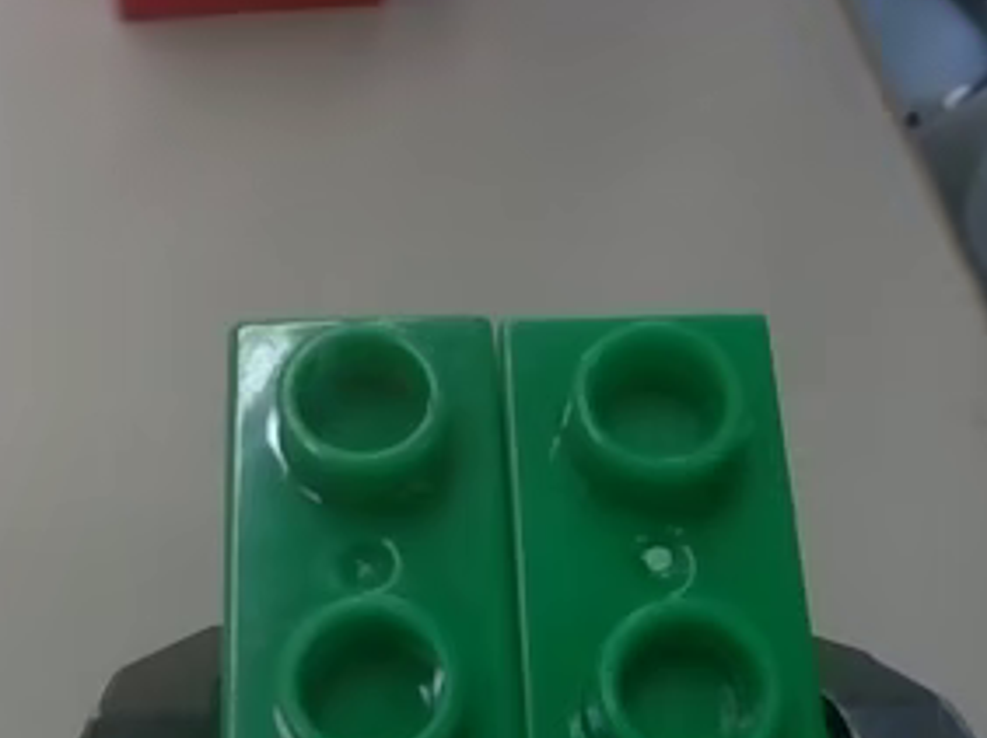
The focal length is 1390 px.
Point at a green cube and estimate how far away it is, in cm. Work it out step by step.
Pixel: (372, 690)
Endpoints: (228, 625), (511, 613)
Span in pixels = √((511 - 228)² + (625 - 613)²) = 283 px
Actual span ≈ 1.6 cm
Depth = focal length · actual span / span in pixels = 1390 · 1.6 / 283 = 7.9 cm
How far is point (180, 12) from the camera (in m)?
0.15
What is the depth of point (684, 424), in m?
0.08
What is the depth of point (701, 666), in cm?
7.6
